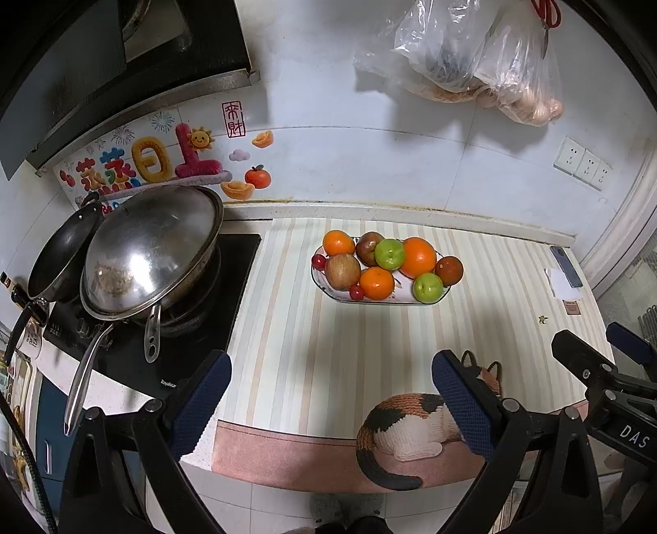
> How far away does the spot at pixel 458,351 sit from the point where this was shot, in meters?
0.397
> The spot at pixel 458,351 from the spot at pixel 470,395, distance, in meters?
0.380
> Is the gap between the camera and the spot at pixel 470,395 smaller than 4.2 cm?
no
